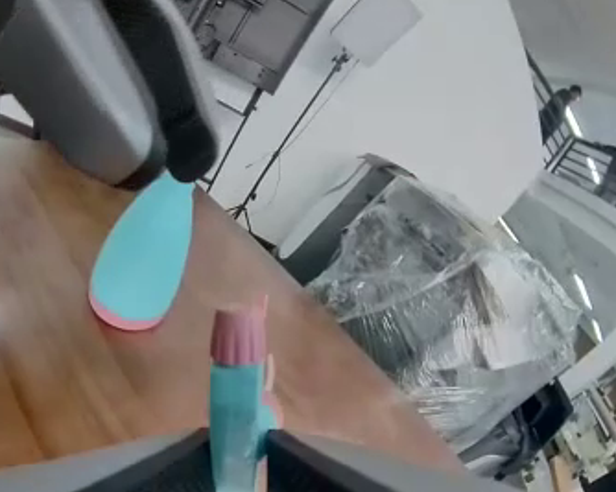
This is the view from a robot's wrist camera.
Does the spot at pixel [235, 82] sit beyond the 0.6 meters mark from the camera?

Yes

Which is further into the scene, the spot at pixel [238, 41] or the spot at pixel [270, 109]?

The spot at pixel [270, 109]

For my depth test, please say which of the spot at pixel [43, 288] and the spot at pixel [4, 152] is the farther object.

The spot at pixel [4, 152]

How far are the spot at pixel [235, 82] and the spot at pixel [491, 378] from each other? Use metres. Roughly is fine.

About 1.54 meters

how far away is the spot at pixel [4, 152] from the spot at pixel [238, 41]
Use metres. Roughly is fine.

About 1.19 meters

